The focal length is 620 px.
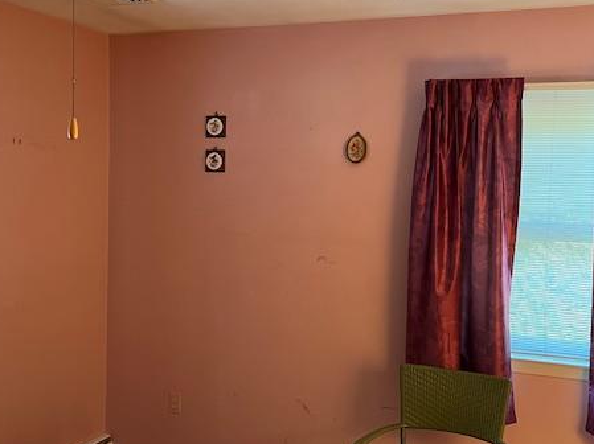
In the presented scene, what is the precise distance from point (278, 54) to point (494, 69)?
1.09 metres

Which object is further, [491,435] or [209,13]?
[209,13]

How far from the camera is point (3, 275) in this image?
3034 millimetres

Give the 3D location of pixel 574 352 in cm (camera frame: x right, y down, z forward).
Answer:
(126, 59, 272)

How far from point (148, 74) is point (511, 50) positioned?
1.95 m

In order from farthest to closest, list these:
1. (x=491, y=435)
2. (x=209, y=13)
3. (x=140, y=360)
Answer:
1. (x=140, y=360)
2. (x=209, y=13)
3. (x=491, y=435)

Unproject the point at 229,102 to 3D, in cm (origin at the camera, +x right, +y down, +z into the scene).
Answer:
(-35, -64, 329)

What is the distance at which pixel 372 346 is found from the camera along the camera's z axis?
3053 millimetres

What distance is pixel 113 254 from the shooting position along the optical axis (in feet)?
11.9

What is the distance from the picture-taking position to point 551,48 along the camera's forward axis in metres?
2.65

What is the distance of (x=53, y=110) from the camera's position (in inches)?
127

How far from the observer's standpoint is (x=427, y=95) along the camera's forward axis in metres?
2.76

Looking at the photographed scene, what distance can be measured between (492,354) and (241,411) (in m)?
1.41

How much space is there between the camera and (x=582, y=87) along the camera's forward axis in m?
2.58

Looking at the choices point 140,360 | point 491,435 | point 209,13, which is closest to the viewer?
point 491,435

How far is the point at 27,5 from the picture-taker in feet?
9.87

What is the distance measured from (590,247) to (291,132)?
153 cm

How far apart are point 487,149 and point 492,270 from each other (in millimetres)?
531

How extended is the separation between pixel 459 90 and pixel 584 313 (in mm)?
1144

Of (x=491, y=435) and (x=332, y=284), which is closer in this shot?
(x=491, y=435)

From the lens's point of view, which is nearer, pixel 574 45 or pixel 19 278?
pixel 574 45

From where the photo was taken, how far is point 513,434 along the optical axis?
2795mm

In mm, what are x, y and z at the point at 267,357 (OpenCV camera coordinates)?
(-150, 712, 3279)
